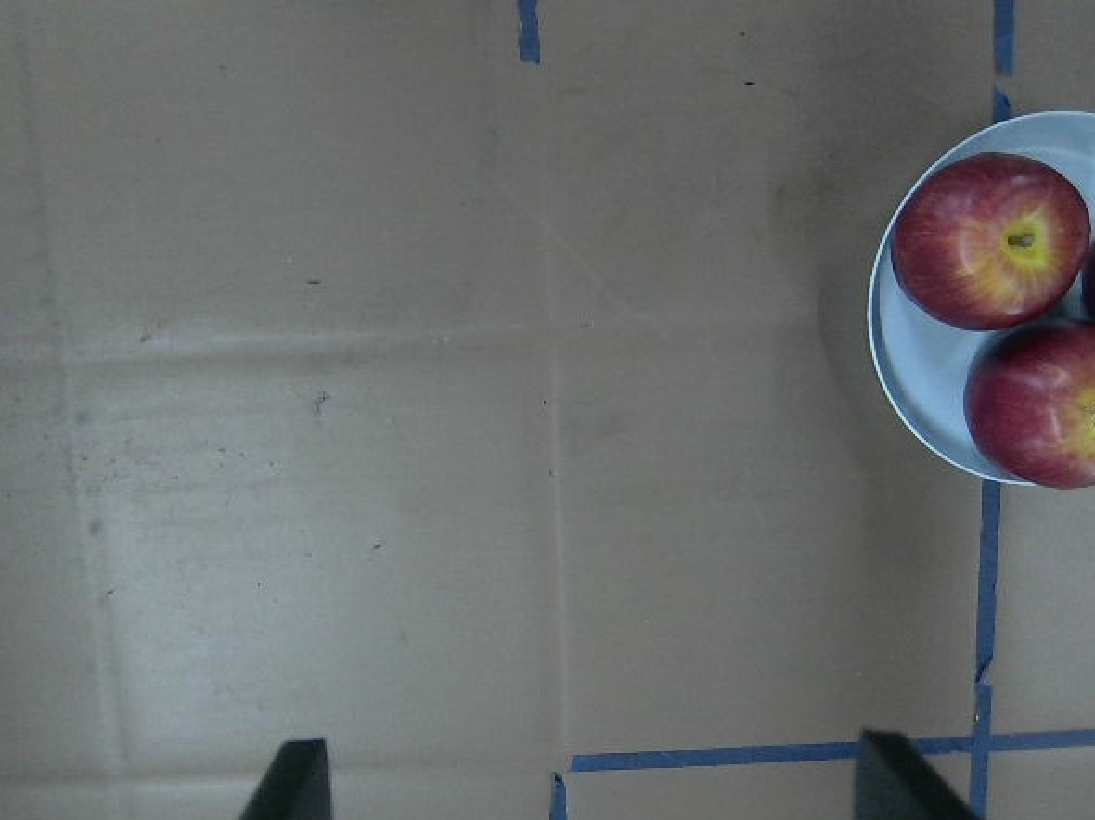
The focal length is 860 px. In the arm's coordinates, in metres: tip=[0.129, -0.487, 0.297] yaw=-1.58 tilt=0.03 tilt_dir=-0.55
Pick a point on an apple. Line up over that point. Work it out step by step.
Apple: at (991, 232)
Going straight down, the gripper lands at: (542, 513)
Offset right in the image ≈ 0.192 m
Offset up in the image ≈ 0.129 m
Image right, in the arm's axes = (cos(yaw), sin(yaw)) = (cos(-1.58), sin(-1.58)) = (-0.009, -1.000)
Image up, in the arm's axes = (-sin(yaw), cos(yaw)) = (1.000, -0.009)
Move = offset right × image right + offset up × image up = 0.192 × (-0.009, -1.000) + 0.129 × (1.000, -0.009) = (0.127, -0.193) m
New position = tip + move = (0.129, -0.487) + (0.127, -0.193) = (0.256, -0.680) m
Distance to move = √(0.127² + (-0.193)²) = 0.231 m
Already lined up (within 0.02 m)? 0.231 ≥ 0.02, so no
